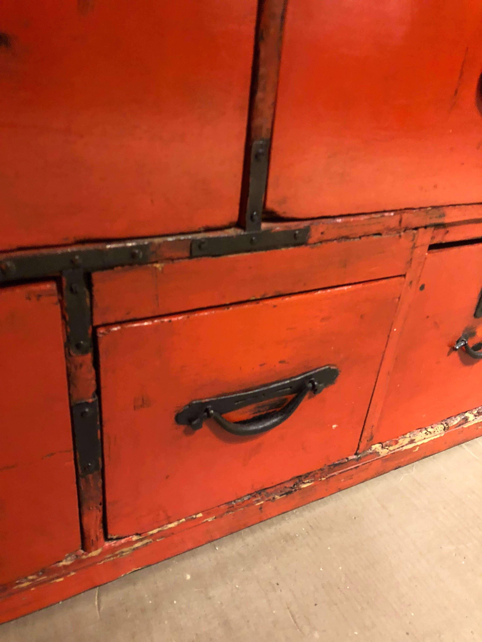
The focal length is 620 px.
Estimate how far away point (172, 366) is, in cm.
46.9
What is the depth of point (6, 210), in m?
0.371
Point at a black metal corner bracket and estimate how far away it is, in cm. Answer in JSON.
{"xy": [249, 243], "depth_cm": 44.8}
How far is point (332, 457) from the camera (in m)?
0.635
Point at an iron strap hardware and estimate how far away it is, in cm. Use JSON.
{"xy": [254, 397], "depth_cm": 51.7}
